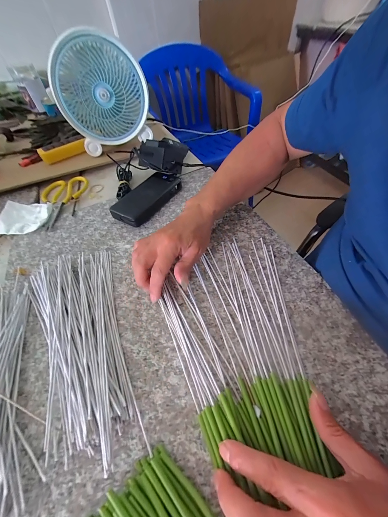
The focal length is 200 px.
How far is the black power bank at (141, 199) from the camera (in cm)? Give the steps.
Edges: (120, 221), (177, 176)
True size ≈ 15.0 cm
Apparent size = √((177 - 120)² + (221 - 176)²) = 73 px
Distance from the camera = focal length · true size / apparent size = 200 · 15.0 / 73 = 41.1 cm
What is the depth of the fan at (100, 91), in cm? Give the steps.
Edges: (77, 27), (116, 146)
True size ≈ 31.2 cm
Apparent size = √((116 - 77)² + (146 - 27)²) = 125 px
Distance from the camera = focal length · true size / apparent size = 200 · 31.2 / 125 = 49.9 cm
